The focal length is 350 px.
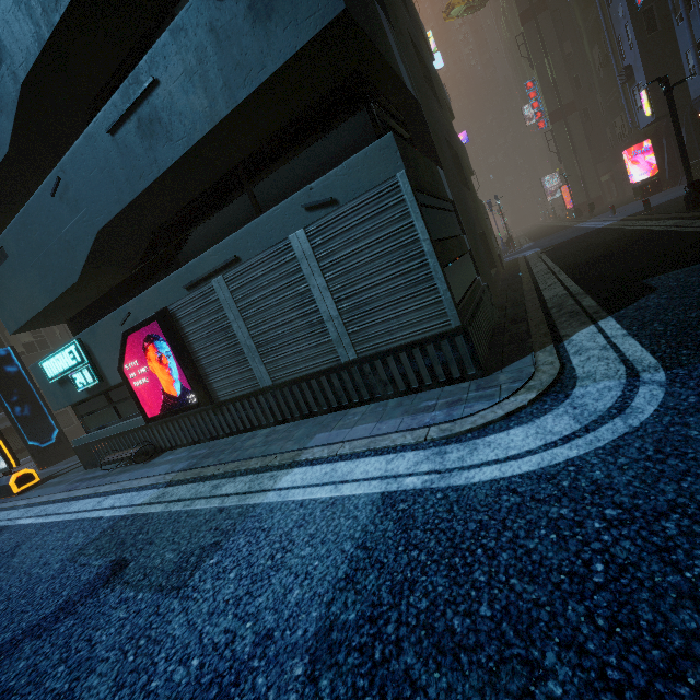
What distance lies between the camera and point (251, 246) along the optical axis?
5.88 m

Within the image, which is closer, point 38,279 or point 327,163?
point 327,163

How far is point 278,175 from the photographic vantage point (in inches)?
265

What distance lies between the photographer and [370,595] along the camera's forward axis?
2318mm

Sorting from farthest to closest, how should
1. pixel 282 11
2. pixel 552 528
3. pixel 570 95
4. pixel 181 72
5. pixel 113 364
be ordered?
pixel 570 95, pixel 113 364, pixel 181 72, pixel 282 11, pixel 552 528

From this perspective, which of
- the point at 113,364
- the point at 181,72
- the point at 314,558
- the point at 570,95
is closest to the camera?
the point at 314,558

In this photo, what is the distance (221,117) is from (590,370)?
6213 millimetres

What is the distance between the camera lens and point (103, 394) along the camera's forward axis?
9617 mm

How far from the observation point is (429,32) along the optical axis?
35.5 metres

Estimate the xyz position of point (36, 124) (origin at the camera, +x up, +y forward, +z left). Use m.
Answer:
(4.88, 7.56, 6.77)

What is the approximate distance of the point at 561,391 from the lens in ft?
12.8

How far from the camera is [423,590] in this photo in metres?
2.20

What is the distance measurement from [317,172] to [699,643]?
275 inches

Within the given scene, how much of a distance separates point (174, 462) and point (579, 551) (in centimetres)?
748

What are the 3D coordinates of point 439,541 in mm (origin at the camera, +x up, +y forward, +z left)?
(-1379, 2514, -640)

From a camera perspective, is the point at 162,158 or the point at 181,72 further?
the point at 162,158

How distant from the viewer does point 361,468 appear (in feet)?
13.1

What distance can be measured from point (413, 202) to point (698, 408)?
11.7 feet

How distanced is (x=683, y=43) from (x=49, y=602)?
30227mm

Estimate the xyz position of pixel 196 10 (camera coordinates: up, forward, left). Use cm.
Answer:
(486, 500, 220)

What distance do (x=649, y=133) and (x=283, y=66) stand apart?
1195 inches

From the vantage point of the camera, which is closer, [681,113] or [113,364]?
[113,364]

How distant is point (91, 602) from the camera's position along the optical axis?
362 cm
